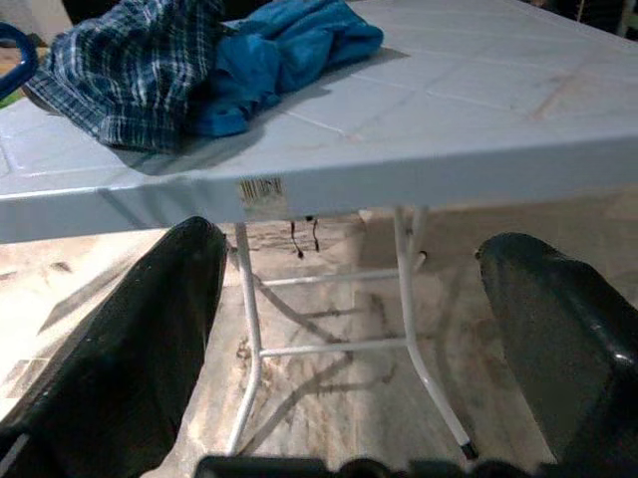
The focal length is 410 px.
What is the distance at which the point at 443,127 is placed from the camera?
12.17 inches

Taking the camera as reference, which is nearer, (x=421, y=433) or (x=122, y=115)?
(x=122, y=115)

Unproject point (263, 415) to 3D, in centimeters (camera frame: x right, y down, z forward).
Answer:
(-12.3, 41.2, 91.4)

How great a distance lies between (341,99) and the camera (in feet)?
1.261

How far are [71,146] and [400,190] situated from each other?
0.306 metres

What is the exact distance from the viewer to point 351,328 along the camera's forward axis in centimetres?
106.7

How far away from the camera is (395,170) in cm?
28.5

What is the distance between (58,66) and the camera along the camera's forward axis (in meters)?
0.298

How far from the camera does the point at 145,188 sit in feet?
0.973

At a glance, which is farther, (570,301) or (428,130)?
(428,130)

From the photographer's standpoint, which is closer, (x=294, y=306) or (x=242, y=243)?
(x=242, y=243)

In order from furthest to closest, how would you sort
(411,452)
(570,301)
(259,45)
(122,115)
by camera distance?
(411,452), (259,45), (122,115), (570,301)

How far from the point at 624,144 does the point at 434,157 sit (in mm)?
129

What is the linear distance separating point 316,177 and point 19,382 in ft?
4.030

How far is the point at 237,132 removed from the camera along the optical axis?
348mm

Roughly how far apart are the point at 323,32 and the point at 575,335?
44.6 cm

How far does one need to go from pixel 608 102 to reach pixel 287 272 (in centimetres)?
102.8

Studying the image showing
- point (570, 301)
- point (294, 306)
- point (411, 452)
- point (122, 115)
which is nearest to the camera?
point (570, 301)

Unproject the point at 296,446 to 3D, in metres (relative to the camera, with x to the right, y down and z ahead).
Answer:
(-0.045, 0.449, 0.850)

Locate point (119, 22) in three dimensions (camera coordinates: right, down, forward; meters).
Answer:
(-0.157, -0.168, 0.319)

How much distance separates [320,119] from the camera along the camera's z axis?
0.351m

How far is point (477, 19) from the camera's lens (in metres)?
0.585

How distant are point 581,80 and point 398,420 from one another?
2.424ft
